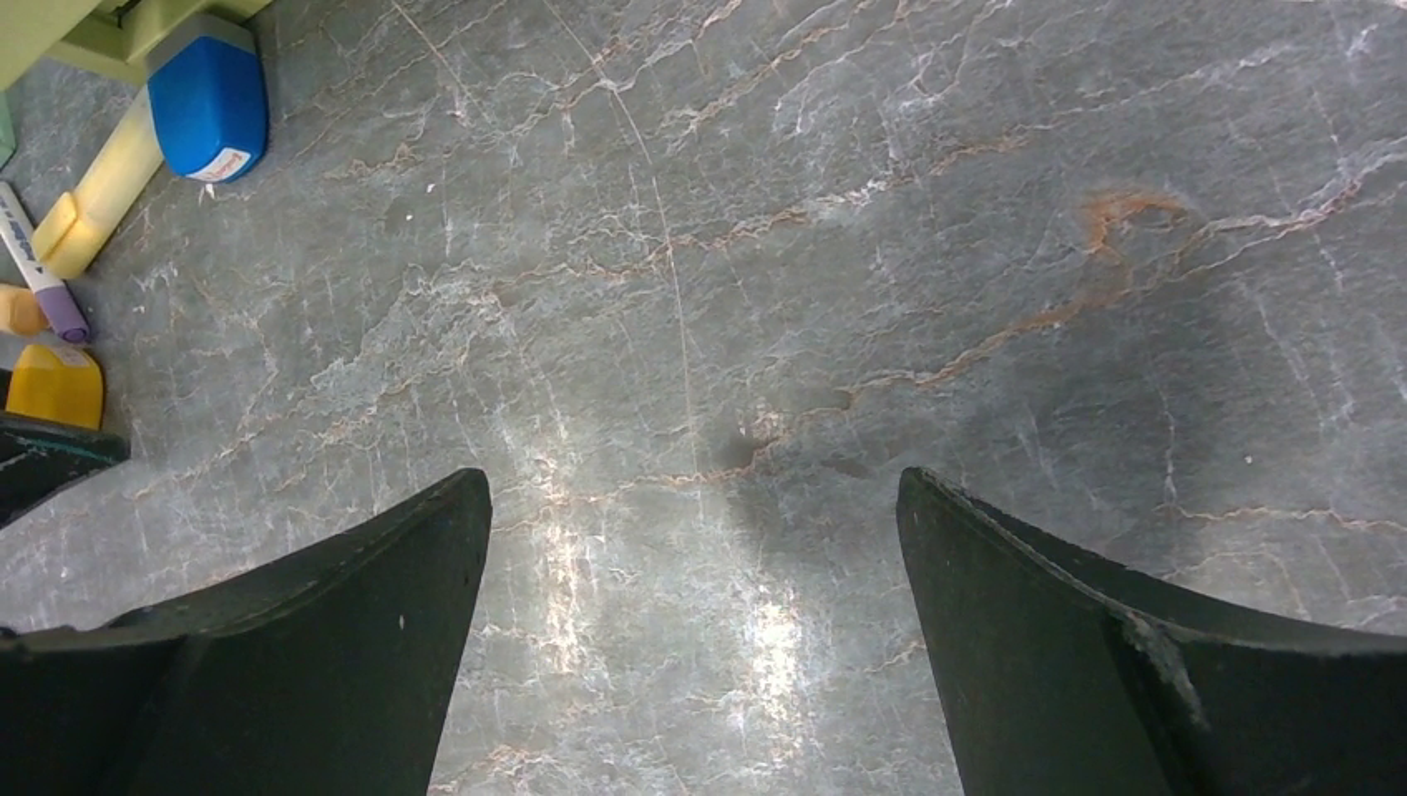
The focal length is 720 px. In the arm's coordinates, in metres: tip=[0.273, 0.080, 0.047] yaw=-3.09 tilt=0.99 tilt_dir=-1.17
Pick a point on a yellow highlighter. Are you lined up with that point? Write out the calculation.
Yellow highlighter: at (55, 377)
Going straight down, the gripper lands at: (765, 468)
Offset right in the image: about -0.347 m
Offset up in the image: about 0.031 m
Image right, in the arm's axes = (cos(yaw), sin(yaw)) = (cos(-3.09), sin(-3.09)) = (-0.999, -0.052)
Image up, in the arm's axes = (-sin(yaw), cos(yaw)) = (0.052, -0.999)
Move = offset right * image right + offset up * image up = -0.347 * (-0.999, -0.052) + 0.031 * (0.052, -0.999) = (0.348, -0.013) m
Target = tip + move = (0.273, 0.080) + (0.348, -0.013) = (0.621, 0.067) m
Length of the move = sqrt(0.348^2 + (-0.013)^2) = 0.348 m
Lined up (within 0.02 m)? 0.348 >= 0.02, so no
